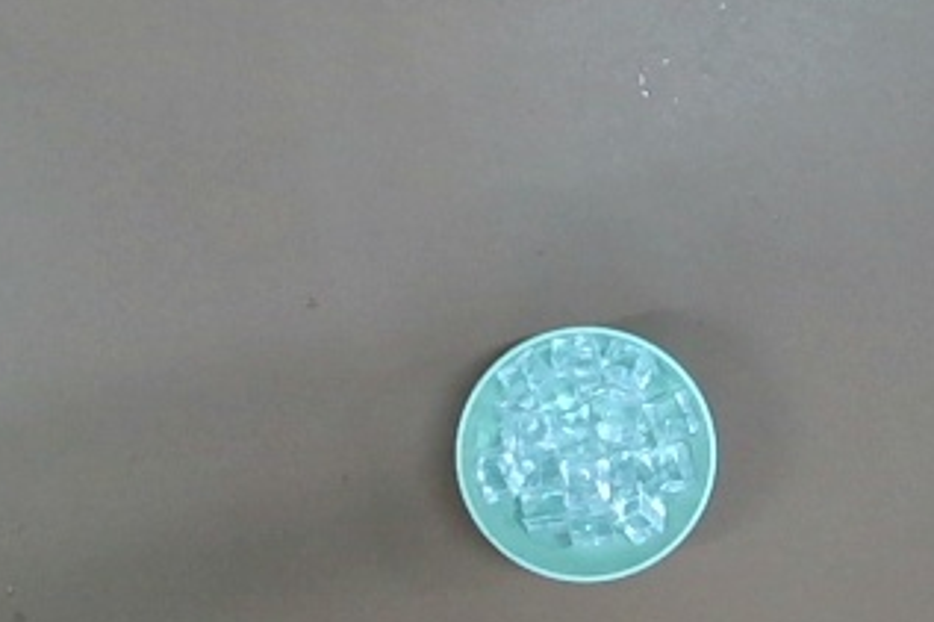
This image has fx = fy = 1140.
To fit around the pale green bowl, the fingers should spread 13.6 centimetres.
